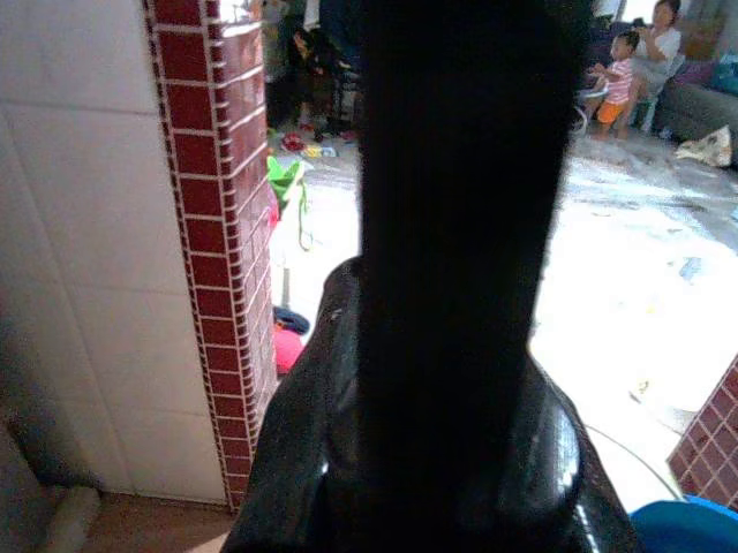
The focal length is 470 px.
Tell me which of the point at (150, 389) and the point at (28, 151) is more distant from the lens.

point at (150, 389)

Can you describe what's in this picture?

A large black object, probably part of the gripper, blocks the middle of a view past red and white tiled walls into a bright, cluttered room where an adult and a small child are in the background.

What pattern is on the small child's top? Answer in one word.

Striped

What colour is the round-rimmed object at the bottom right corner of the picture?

Bright blue

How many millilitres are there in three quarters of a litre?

750 millilitres

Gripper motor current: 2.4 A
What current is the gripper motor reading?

The gripper motor is reading 2.4 A.

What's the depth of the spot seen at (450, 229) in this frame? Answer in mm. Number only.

55

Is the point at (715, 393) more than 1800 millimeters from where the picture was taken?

no

